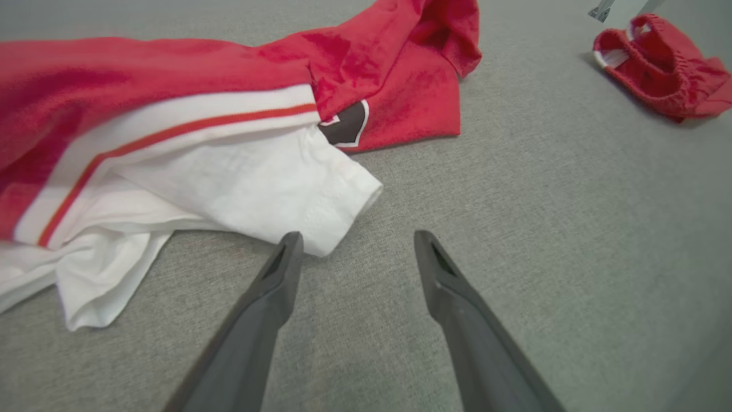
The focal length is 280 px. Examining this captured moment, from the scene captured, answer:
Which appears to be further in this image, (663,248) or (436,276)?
(663,248)

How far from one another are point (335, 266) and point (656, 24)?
1.213ft

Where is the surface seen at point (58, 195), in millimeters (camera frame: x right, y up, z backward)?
(-126, 2, -109)

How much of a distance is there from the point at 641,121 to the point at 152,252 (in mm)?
377

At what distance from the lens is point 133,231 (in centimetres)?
12.0

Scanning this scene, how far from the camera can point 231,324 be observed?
0.064 m

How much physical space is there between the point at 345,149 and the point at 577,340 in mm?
158

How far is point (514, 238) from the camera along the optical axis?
0.520ft

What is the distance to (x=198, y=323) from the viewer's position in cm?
11.3

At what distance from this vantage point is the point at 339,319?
12.5 centimetres

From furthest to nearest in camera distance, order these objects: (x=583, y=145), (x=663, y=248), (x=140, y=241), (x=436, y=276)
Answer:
(x=583, y=145)
(x=663, y=248)
(x=140, y=241)
(x=436, y=276)

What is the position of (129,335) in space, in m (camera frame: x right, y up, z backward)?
(-0.093, -0.053, -0.107)

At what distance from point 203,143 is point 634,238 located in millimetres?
248

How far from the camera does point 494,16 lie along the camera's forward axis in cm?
33.3

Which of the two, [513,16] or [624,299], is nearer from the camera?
[624,299]

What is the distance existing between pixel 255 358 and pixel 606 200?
225 mm

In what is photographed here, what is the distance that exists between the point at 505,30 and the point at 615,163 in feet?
0.652

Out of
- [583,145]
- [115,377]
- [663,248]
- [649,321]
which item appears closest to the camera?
[115,377]

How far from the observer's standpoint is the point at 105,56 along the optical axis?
0.092m

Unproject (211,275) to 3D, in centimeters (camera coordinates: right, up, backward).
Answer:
(-6.8, -3.3, -12.3)

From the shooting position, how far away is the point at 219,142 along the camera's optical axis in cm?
10.5

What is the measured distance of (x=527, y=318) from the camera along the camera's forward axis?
14.0cm
